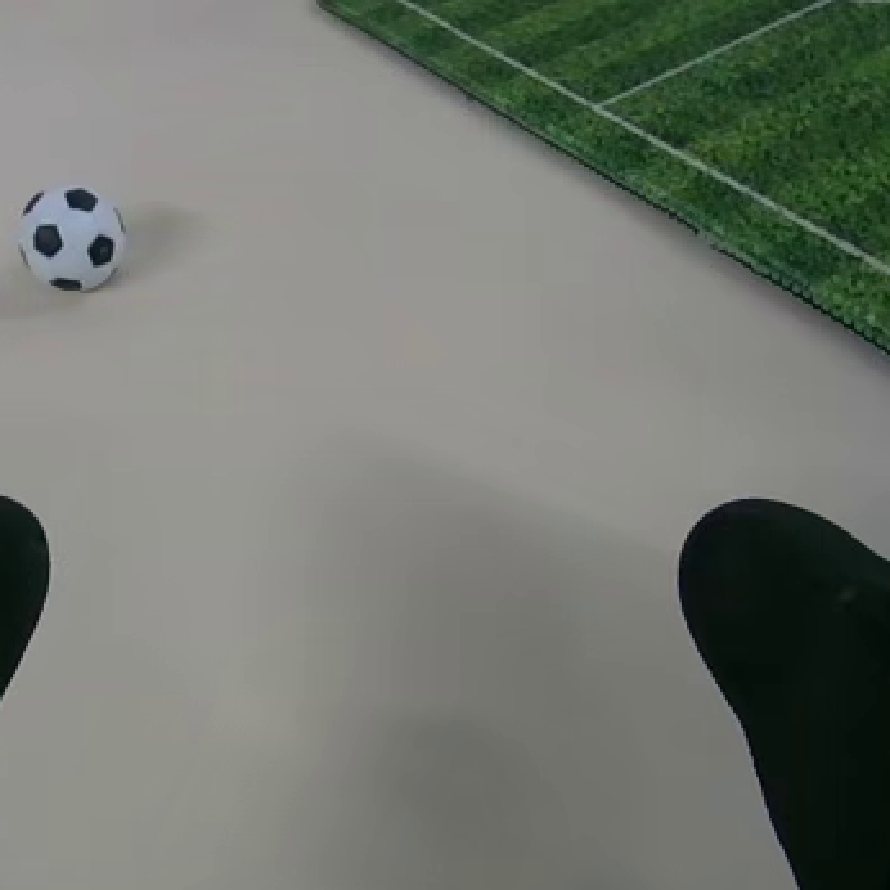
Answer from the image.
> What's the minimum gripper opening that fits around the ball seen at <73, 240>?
25 millimeters
